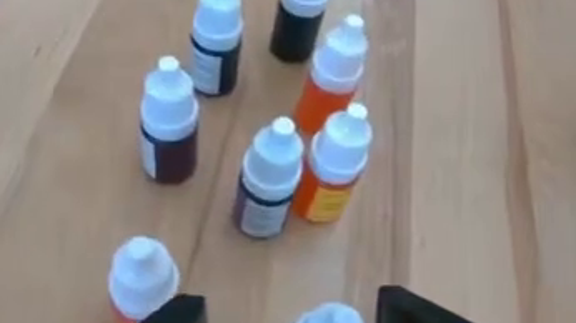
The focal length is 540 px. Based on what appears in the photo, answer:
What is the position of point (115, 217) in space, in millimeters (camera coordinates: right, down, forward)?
(-58, 19, 176)

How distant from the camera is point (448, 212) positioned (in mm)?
202

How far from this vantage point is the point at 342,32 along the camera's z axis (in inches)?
7.22

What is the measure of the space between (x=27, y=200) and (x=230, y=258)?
0.071 metres

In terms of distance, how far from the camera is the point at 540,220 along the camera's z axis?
0.683ft

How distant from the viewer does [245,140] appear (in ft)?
0.673

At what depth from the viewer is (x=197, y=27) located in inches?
7.58

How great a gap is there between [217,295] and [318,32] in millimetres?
118

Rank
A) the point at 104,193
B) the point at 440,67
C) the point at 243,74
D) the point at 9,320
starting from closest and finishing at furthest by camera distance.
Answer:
the point at 9,320, the point at 104,193, the point at 243,74, the point at 440,67

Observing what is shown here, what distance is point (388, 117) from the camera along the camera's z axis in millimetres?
225

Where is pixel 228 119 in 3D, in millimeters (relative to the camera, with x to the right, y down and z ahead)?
(-23, -16, 210)

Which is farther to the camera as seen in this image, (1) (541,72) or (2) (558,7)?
(2) (558,7)

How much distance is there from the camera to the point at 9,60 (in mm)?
207

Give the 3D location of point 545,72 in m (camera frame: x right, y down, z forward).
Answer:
(0.116, -0.040, 0.259)

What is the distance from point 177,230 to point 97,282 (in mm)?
31

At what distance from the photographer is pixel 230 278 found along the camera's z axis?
6.73 inches

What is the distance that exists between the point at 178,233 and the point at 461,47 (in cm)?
16.1

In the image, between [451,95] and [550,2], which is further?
[550,2]

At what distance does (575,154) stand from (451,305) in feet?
0.314

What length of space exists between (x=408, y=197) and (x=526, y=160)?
0.057m

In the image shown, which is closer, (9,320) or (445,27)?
(9,320)

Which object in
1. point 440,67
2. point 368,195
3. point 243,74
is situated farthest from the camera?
point 440,67

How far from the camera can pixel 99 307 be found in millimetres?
157
